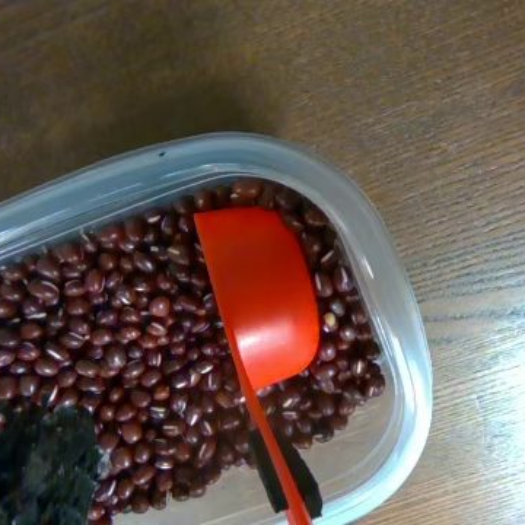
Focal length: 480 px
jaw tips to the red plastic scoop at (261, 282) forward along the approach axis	54 mm.
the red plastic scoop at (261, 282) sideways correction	Left: 20 mm.
